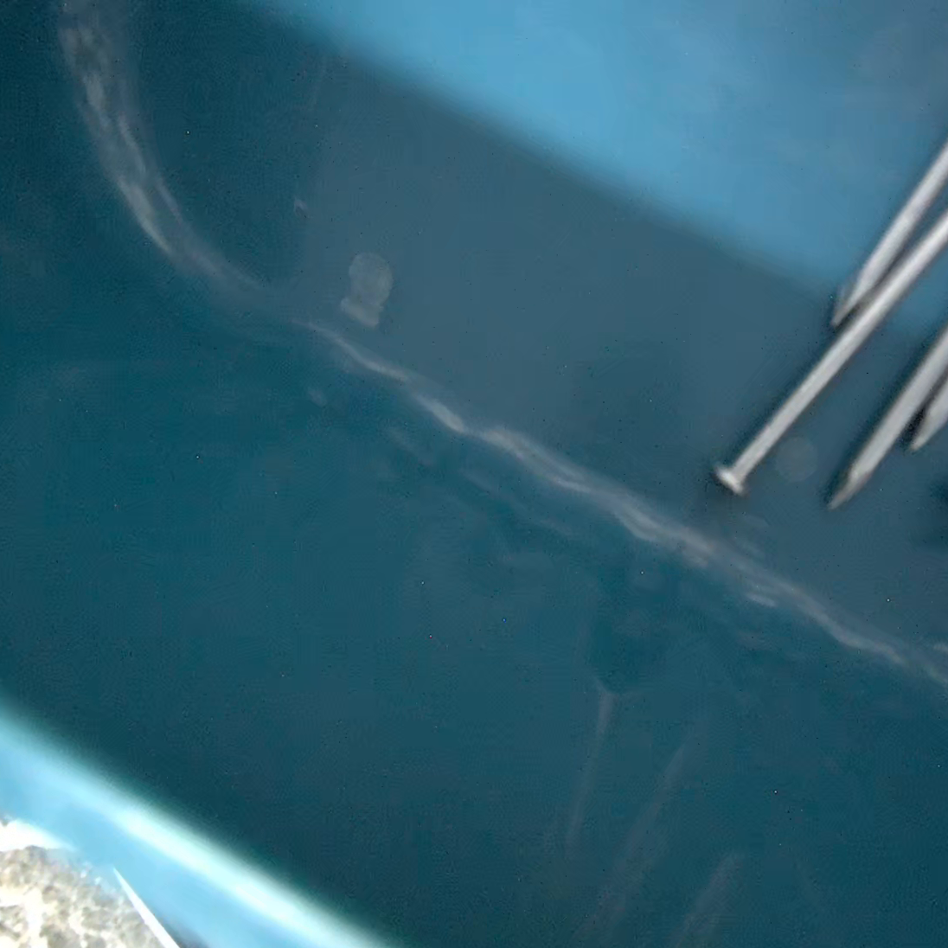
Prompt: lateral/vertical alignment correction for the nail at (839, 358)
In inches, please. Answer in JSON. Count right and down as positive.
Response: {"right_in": 1.5, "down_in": -2.9}

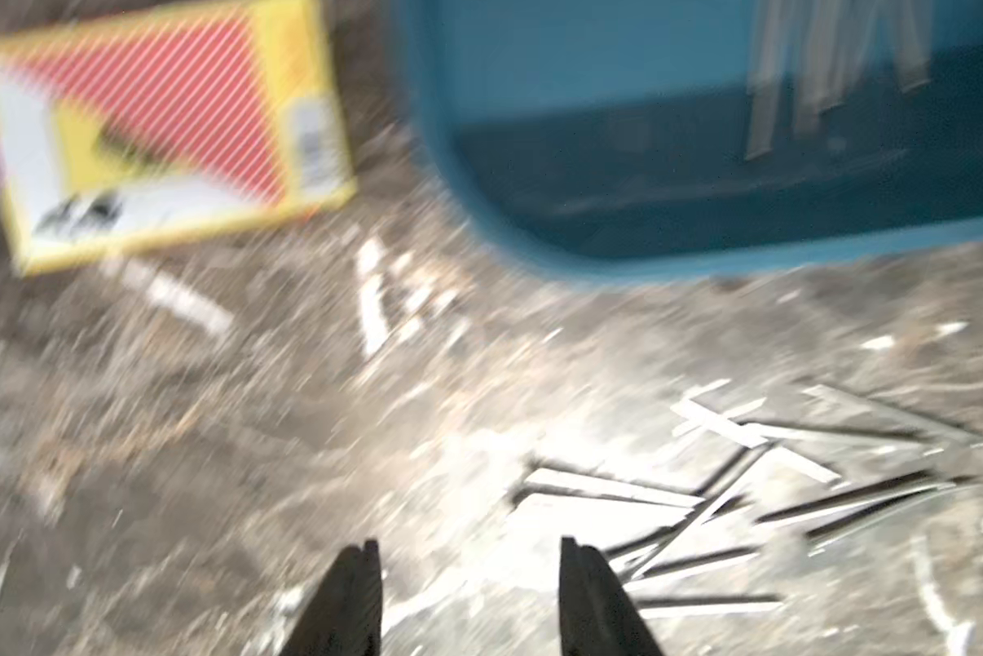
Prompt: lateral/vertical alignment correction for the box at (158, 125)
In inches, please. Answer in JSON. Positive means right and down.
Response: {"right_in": -4.0, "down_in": -1.8}

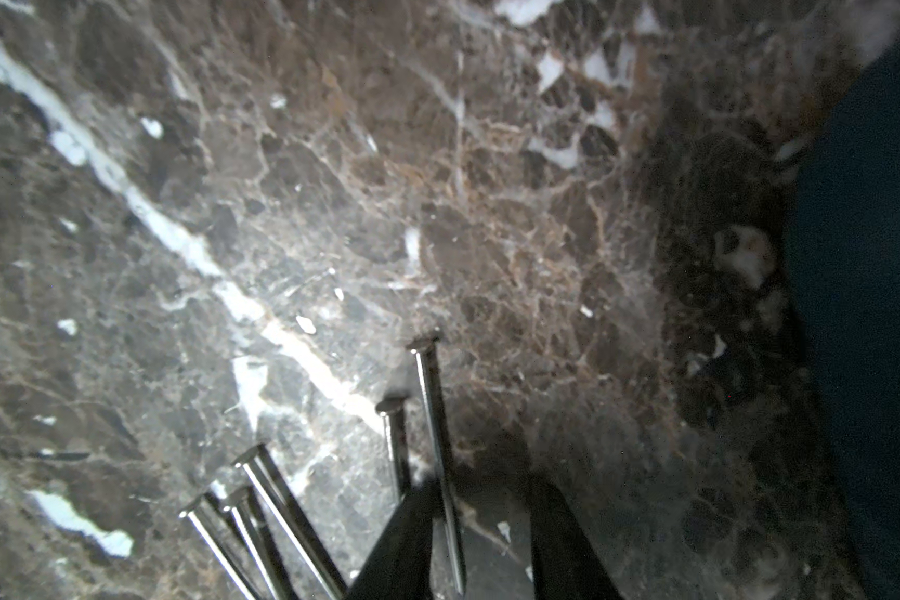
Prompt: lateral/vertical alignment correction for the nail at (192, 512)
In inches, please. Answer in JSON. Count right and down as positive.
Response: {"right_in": -3.2, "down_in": 0.3}

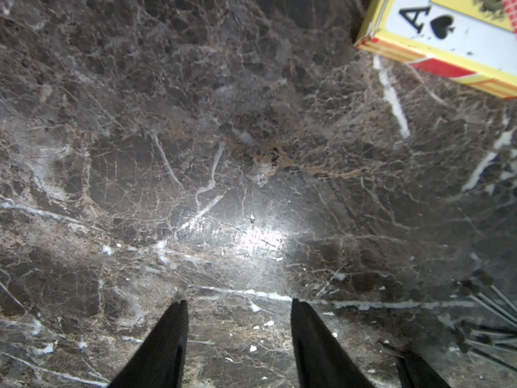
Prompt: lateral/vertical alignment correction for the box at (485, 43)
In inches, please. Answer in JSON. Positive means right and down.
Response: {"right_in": 4.5, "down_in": -3.9}

